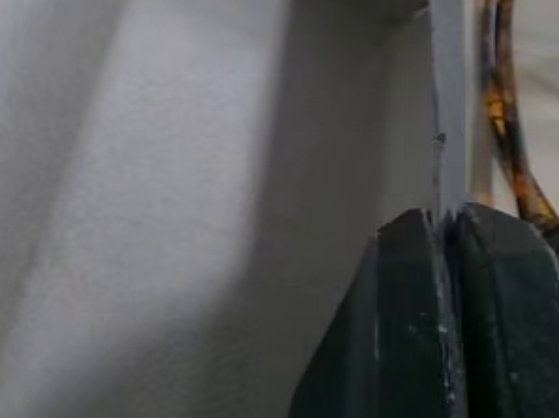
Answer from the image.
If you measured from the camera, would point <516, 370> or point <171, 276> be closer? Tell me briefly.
Of point <516, 370> and point <171, 276>, the shallower in depth is point <516, 370>.
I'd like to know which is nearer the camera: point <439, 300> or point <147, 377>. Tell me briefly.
For point <439, 300> versus point <147, 377>, closer to the camera is point <439, 300>.
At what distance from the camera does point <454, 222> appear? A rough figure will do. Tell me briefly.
The distance between the lens and point <454, 222> is 9 cm.
